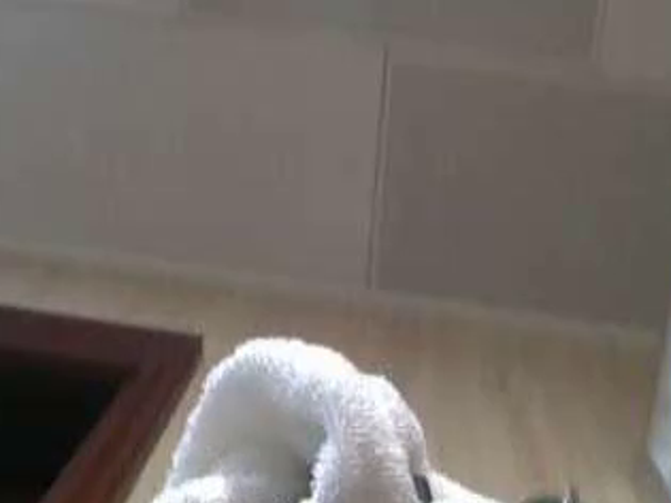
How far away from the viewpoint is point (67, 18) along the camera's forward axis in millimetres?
984

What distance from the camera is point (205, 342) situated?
889 mm

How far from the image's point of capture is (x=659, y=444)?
684 mm

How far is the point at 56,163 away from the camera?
102.9cm

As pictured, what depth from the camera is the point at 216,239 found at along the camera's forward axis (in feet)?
3.37

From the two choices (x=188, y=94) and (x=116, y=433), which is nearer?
(x=116, y=433)

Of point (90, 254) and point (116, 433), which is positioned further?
point (90, 254)

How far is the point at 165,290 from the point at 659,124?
703mm

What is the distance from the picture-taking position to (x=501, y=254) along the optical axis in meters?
0.98

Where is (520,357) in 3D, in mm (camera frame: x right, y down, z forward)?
(246, 105, 918)

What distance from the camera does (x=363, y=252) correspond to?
1006mm

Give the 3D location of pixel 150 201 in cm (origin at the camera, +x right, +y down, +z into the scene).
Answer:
(-27.4, -5.5, 102.4)

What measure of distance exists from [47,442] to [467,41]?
64.8cm

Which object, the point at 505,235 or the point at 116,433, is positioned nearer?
the point at 116,433

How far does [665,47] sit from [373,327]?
470mm

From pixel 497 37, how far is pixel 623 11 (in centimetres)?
16.0

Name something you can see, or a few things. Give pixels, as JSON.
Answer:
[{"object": "towel", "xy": [303, 414]}]

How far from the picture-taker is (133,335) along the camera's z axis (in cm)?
85.0
